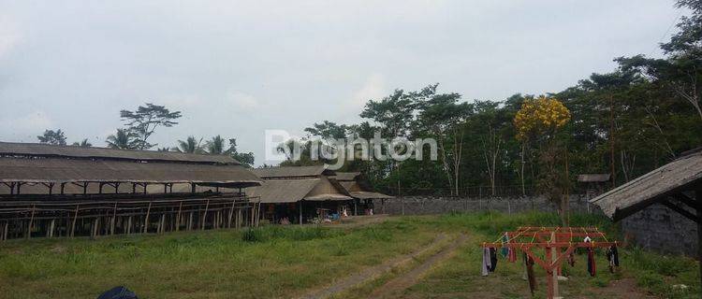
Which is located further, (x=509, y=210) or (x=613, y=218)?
(x=509, y=210)

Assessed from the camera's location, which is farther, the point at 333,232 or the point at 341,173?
the point at 341,173

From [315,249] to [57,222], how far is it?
56.3 feet

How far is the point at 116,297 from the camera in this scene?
8.36 metres

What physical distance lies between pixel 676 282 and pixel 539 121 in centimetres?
2301

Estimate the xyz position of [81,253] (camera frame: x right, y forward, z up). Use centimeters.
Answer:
(-948, 1933, -368)

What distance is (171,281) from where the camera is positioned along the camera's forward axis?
13.6m

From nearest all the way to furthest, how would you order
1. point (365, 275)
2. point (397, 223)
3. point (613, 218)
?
point (613, 218) → point (365, 275) → point (397, 223)

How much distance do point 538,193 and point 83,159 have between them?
2949cm

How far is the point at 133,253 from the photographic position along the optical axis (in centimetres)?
1988

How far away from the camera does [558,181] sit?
27.9 meters

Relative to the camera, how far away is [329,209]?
42.8m

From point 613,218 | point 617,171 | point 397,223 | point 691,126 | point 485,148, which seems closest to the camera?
point 613,218

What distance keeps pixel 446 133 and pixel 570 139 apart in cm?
1168

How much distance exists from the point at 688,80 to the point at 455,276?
59.7ft

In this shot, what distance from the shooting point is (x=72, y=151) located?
2986cm

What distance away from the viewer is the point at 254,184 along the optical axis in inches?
1455

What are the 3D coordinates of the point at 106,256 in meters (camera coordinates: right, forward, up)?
(-8.48, 19.02, -3.71)

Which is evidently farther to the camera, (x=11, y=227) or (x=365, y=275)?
(x=11, y=227)

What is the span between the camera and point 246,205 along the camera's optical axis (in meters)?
36.4

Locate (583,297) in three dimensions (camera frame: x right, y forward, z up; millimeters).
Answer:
(4953, 11688, -3159)

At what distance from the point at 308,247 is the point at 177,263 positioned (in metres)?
5.84

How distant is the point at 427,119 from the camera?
48.9 m
